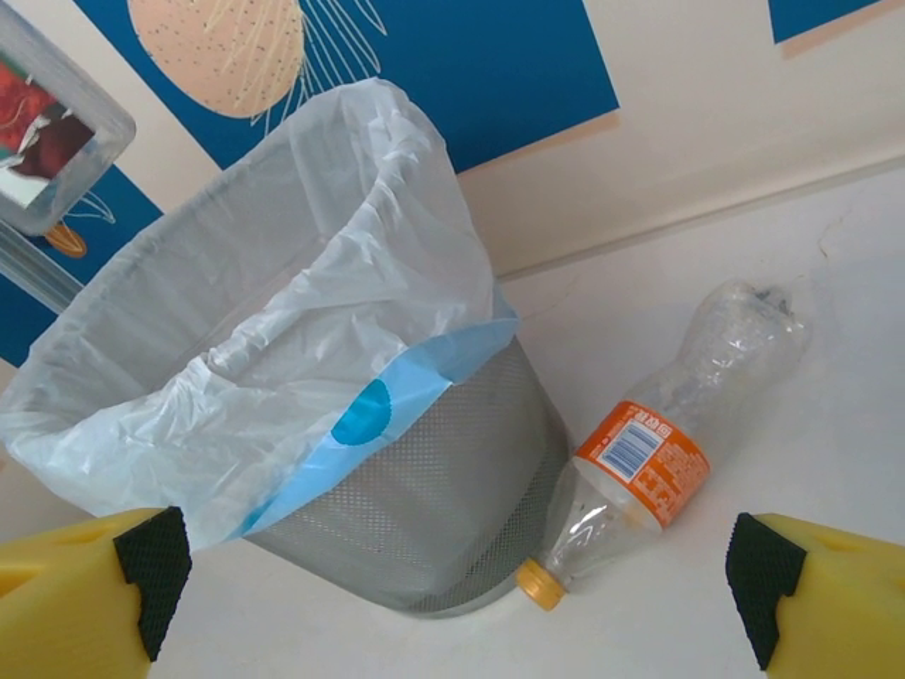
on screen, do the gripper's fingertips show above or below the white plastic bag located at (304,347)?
below
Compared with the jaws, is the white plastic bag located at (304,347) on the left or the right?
left
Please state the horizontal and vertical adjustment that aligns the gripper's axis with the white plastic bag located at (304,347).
left 0.057m, down 0.025m
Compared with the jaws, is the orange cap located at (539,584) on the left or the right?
right
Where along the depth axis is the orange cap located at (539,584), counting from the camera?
roughly 0.332m
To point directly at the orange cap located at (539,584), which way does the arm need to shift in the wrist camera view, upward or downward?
down
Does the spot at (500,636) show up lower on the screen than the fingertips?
yes
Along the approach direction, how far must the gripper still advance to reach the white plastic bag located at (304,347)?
roughly 0.117m
